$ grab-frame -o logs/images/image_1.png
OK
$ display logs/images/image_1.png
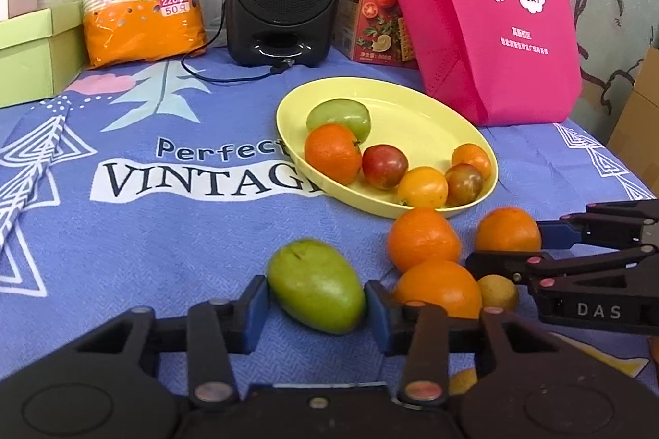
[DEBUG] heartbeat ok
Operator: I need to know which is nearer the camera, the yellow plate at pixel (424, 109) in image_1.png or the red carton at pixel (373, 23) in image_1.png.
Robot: yellow plate
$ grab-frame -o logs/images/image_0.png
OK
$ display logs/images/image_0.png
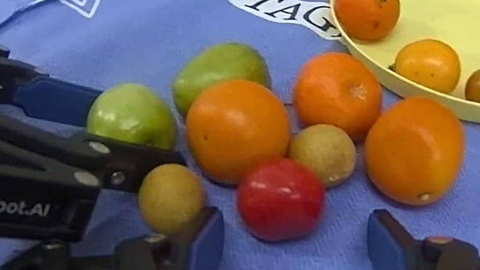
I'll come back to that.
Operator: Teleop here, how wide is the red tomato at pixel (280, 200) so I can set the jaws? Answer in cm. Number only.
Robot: 3.2
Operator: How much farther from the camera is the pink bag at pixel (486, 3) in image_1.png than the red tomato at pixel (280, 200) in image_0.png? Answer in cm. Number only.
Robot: 18.5
